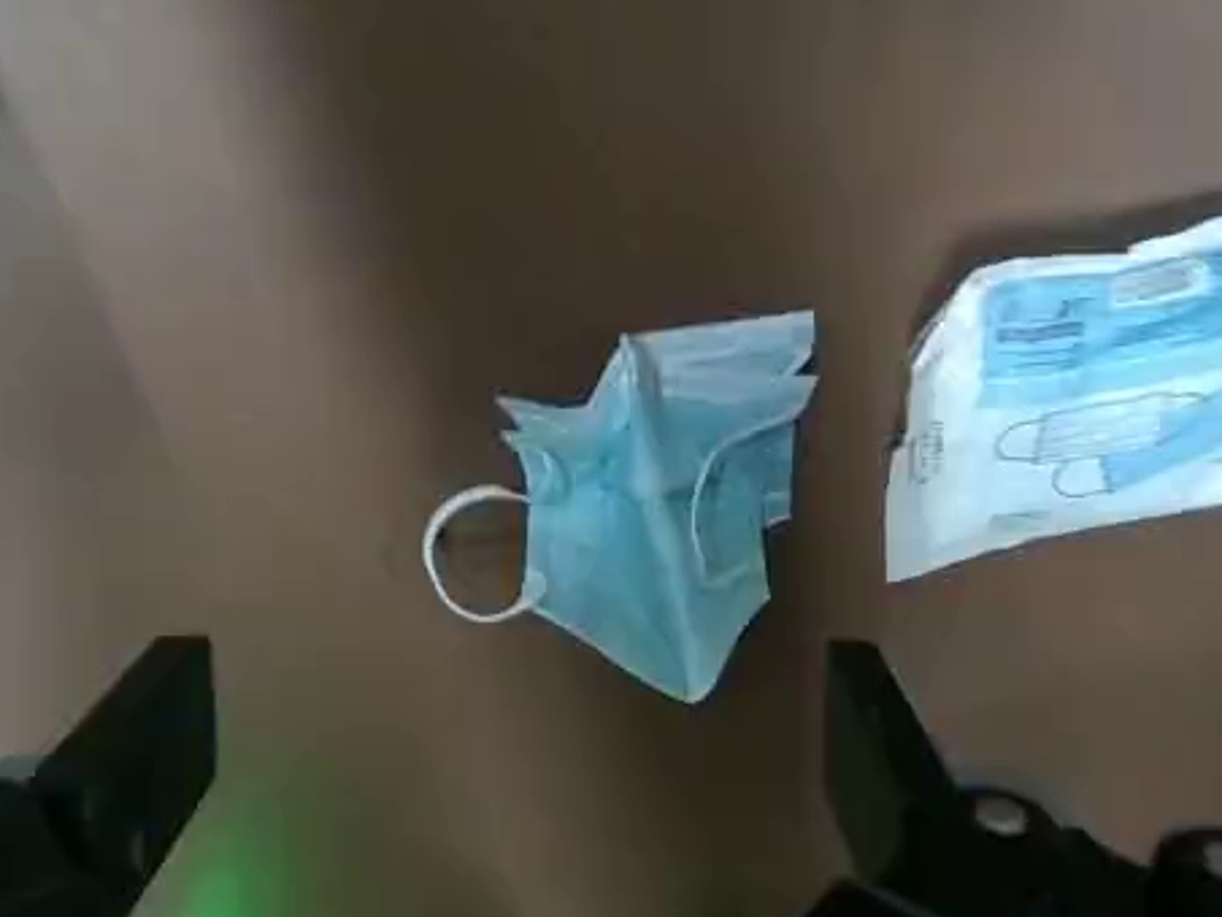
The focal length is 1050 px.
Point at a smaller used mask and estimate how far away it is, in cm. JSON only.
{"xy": [658, 482], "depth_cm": 34.0}
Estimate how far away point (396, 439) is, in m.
0.349
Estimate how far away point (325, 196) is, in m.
0.301
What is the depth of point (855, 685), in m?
0.124
